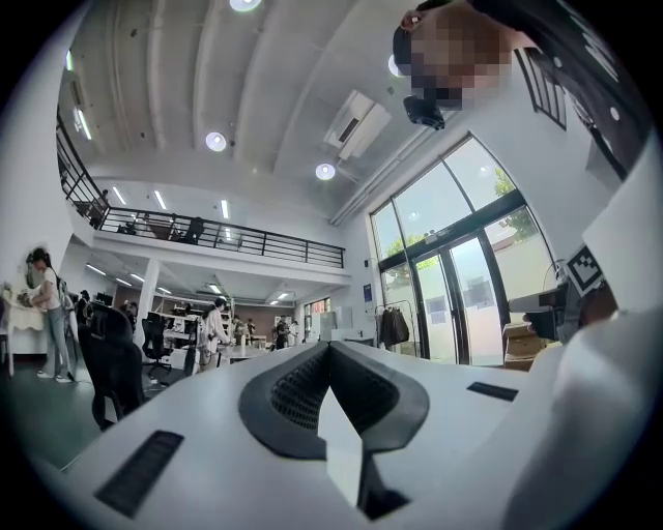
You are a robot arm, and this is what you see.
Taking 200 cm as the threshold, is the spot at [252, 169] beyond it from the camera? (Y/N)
Y
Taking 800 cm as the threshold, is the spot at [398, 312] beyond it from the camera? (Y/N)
N
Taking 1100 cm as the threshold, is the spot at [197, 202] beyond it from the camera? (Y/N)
N
